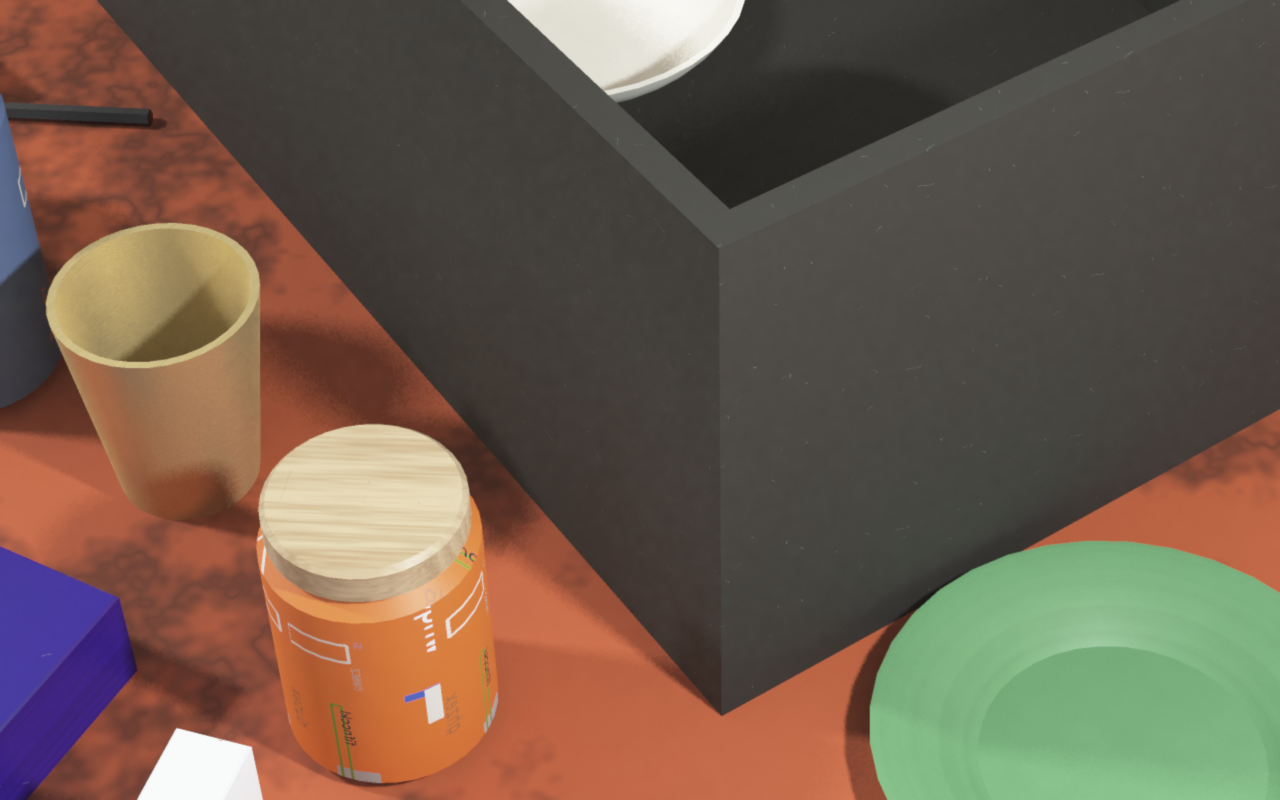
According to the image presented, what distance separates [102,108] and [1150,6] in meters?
0.471

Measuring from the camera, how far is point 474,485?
1004mm

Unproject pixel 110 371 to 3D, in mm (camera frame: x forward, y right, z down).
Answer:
(926, -186, -10)

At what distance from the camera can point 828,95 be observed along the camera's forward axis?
115.9cm

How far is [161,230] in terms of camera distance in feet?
3.196

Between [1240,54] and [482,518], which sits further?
[482,518]

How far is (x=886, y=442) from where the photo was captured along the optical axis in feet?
2.881

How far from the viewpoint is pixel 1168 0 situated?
3.872ft

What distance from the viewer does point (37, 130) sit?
116.1 cm

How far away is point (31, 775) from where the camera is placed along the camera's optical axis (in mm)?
902

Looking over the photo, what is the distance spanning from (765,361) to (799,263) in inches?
1.44

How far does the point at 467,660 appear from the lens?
2.878ft

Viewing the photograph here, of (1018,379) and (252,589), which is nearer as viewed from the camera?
(1018,379)

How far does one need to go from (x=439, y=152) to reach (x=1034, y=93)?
224 mm

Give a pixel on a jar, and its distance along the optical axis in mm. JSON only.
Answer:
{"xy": [378, 602], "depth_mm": 839}

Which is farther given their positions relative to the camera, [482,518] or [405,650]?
[482,518]

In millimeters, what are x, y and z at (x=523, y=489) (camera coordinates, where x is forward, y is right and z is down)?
(1002, -44, 34)

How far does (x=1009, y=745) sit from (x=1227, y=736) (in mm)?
75
